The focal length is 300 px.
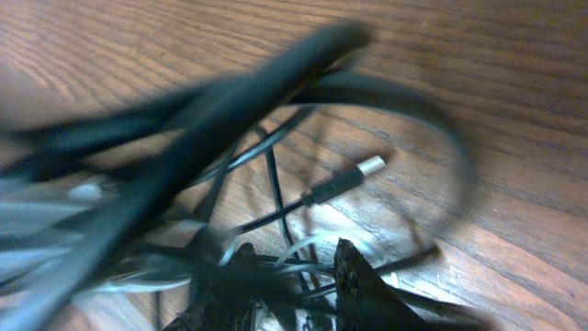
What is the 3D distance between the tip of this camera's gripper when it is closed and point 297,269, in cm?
9.6

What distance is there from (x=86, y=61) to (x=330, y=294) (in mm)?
317

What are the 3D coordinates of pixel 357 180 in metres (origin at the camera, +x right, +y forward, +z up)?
(0.037, 0.166, -0.009)

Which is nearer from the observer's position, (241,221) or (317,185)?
(317,185)

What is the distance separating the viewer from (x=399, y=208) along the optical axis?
0.512 ft

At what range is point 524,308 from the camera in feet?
0.431

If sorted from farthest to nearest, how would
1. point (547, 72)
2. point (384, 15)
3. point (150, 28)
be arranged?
point (150, 28)
point (384, 15)
point (547, 72)

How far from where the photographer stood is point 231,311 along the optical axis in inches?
2.40

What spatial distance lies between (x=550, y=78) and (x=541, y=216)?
0.192ft

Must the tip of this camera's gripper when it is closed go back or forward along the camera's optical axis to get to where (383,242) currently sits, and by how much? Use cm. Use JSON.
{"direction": "forward", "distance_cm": 6.6}

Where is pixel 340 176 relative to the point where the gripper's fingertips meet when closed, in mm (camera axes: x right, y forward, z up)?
(28, 76, 27)

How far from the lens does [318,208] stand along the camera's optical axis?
0.179 m

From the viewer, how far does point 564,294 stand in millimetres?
125

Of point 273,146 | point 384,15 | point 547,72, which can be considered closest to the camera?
point 547,72

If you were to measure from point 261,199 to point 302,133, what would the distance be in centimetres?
5.2

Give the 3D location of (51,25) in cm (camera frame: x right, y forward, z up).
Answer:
(-26.7, 33.0, 15.5)

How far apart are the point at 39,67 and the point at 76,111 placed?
101 mm

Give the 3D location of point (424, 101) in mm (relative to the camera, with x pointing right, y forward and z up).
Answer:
(66, 148, 31)

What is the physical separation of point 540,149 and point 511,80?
0.032 metres

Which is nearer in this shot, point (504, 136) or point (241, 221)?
point (504, 136)

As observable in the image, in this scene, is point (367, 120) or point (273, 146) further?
point (273, 146)

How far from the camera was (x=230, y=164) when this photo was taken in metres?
0.210

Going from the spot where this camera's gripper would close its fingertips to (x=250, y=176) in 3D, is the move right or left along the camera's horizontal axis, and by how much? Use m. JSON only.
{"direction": "left", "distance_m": 0.027}

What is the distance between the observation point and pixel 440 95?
0.144m

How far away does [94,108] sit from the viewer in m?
0.295

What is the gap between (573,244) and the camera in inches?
4.82

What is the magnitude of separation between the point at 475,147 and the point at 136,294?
29.7 cm
